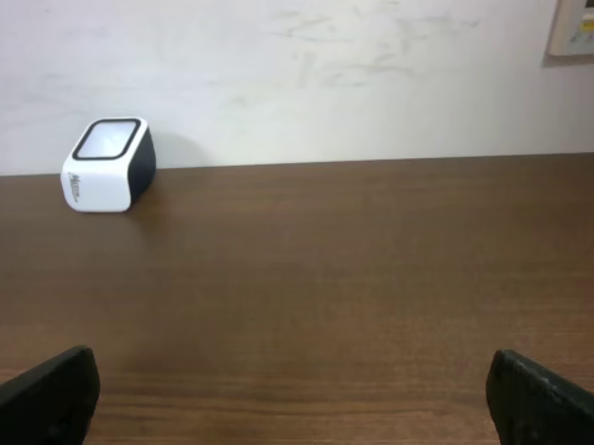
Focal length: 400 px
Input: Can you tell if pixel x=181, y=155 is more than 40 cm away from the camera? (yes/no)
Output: Yes.
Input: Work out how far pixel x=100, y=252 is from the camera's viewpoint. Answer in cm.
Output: 43.4 cm.
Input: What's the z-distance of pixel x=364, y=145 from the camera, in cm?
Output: 60.7 cm.
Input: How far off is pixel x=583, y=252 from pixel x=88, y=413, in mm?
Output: 450 mm.
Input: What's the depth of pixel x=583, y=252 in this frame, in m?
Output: 0.397 m.
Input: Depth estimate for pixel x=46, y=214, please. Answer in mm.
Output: 518 mm.
